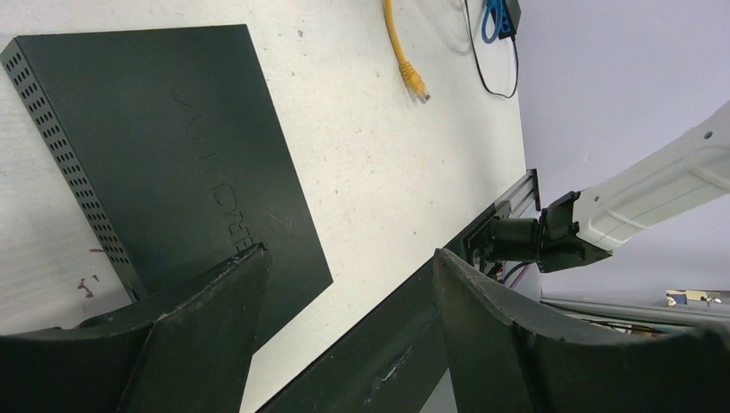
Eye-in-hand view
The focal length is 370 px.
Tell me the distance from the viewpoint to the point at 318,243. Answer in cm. 23.2
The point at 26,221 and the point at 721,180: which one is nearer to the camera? point at 26,221
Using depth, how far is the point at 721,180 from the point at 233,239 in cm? 39.2
